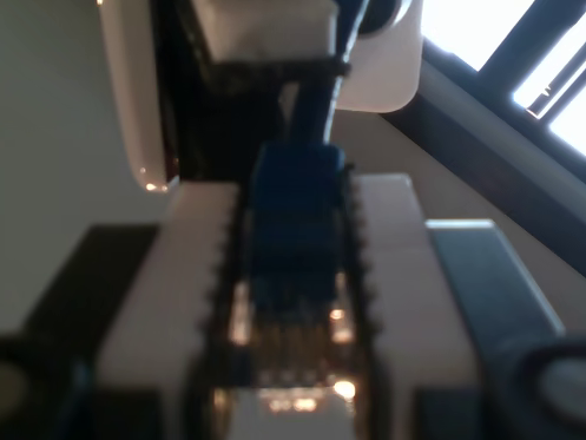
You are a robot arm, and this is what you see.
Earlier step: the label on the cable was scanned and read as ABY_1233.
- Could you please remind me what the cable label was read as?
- ABY_1233
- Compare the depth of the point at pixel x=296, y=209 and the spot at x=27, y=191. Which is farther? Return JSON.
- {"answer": "spot at x=27, y=191"}
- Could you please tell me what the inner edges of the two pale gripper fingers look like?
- Ridged, with small teeth
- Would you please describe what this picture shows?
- A blurry close-up shows two pale gripper fingers around a blue connector-like piece with shiny metallic parts, with a grey surface and bright window-like panes behind.
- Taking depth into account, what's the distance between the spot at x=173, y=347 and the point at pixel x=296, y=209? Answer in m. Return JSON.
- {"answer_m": 0.039}
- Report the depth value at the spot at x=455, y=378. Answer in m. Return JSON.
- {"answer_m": 0.075}
